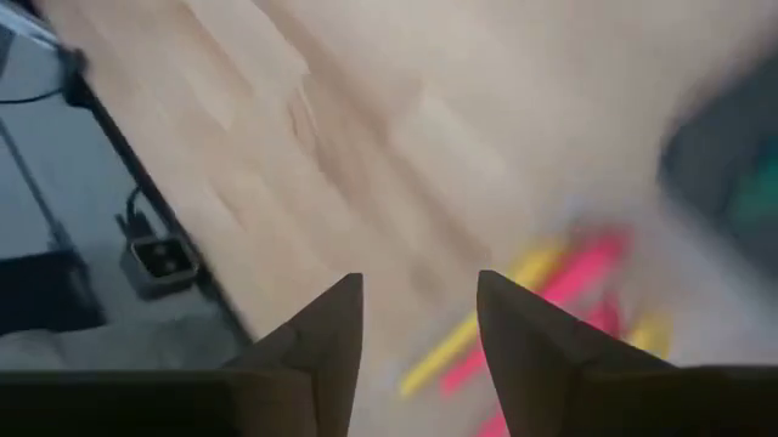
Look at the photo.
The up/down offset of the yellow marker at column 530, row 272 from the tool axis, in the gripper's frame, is 1.8 inches down.
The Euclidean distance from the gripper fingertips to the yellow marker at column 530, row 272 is 5.0 inches.
